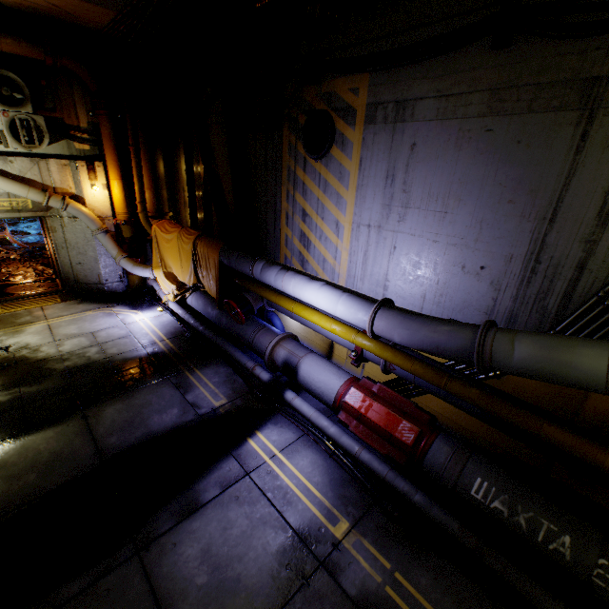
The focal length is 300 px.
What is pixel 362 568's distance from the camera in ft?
11.5

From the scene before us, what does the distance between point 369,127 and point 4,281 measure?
41.3 feet

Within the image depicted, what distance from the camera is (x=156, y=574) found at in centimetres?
334

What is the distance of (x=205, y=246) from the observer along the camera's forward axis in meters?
7.59

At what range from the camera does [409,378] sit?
472 centimetres

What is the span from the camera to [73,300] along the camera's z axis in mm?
9562

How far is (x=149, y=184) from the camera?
9.55 m

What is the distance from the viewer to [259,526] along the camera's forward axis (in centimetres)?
384

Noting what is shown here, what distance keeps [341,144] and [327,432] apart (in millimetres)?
5006

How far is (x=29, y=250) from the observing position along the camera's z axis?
1318cm

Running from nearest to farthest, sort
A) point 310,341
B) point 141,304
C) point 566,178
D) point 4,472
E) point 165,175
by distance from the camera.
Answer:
point 566,178
point 4,472
point 310,341
point 141,304
point 165,175

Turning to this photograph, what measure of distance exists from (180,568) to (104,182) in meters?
9.88

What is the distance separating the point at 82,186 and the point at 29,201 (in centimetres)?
135

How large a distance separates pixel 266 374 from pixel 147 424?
2259 millimetres

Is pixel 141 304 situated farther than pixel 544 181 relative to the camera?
Yes

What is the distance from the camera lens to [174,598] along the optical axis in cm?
316

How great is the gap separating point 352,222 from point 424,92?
2.16 metres

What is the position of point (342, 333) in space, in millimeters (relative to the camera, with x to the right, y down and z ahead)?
(624, 482, 5055)

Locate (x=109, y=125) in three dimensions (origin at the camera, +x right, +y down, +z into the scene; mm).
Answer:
(-5487, -5058, 8586)

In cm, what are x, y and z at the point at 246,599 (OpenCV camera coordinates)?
(-60, 309, 319)

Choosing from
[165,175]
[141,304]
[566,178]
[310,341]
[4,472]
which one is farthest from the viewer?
[165,175]

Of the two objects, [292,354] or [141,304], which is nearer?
[292,354]

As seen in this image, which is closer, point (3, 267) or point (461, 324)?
point (461, 324)
